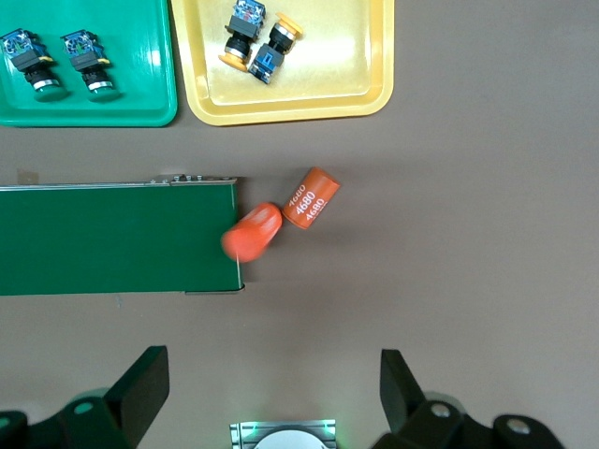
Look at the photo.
Query: Pixel (x=99, y=257) or pixel (x=460, y=248): which one is nearer the camera?
Result: Pixel (x=99, y=257).
Query: closer to camera: pixel (x=453, y=24) or pixel (x=493, y=310)?
Result: Pixel (x=453, y=24).
Query: How far is pixel (x=343, y=258) from me, looking through this camera?
Result: 22.3 in.
Query: From the camera, how far is pixel (x=391, y=340)?
Result: 24.2 in.
Query: how far away is pixel (x=391, y=340) from pixel (x=99, y=257)
Result: 18.5 in.
Query: how far away is pixel (x=281, y=112) from the camera in this shot
Result: 18.7 in.
